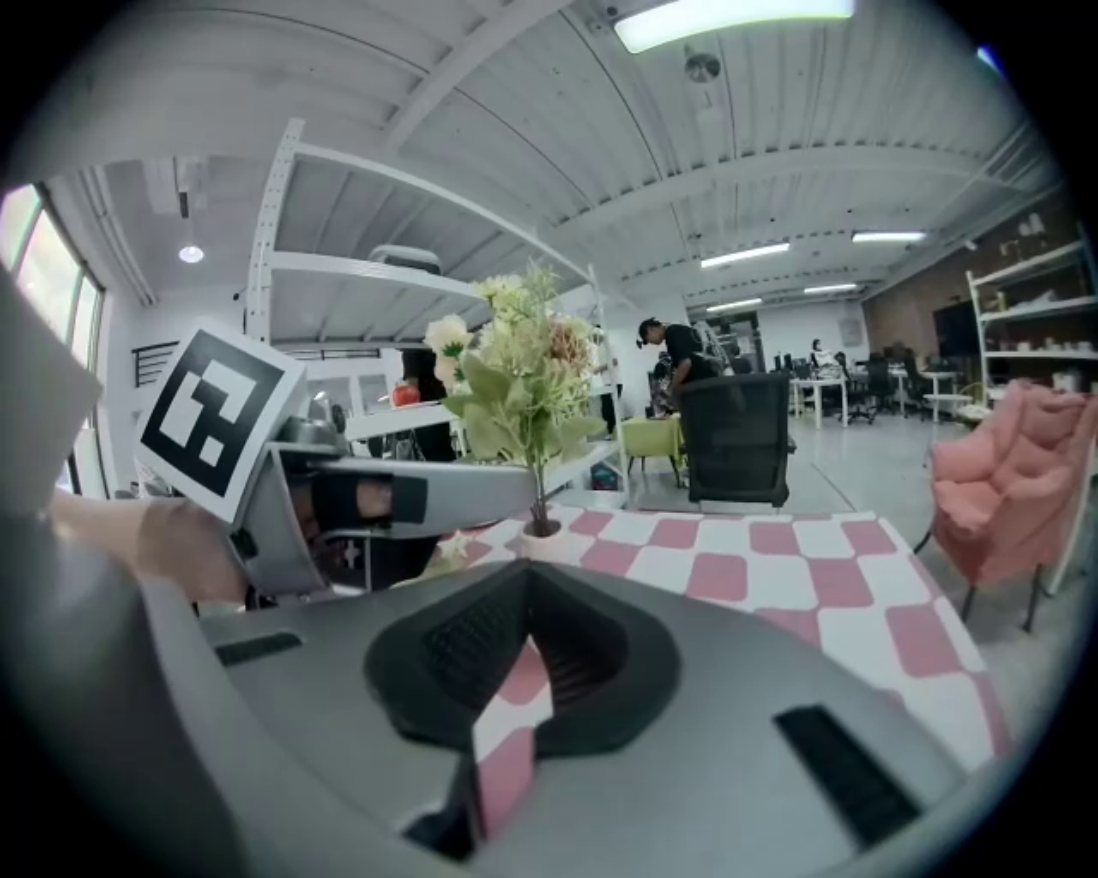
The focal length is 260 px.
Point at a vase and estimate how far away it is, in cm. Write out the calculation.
Position in the image: (551, 547)
Edge pixels: (520, 538), (570, 543)
Size in the image = √((570 − 520)² + (543 − 538)²) = 50 px
Physical size ≈ 3.7 cm
Distance = focal length × physical size / size in the image = 260 × 3.7 / 50 = 19.2 cm
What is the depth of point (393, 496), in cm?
10.9
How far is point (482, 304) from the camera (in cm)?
98.1
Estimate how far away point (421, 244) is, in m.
1.015
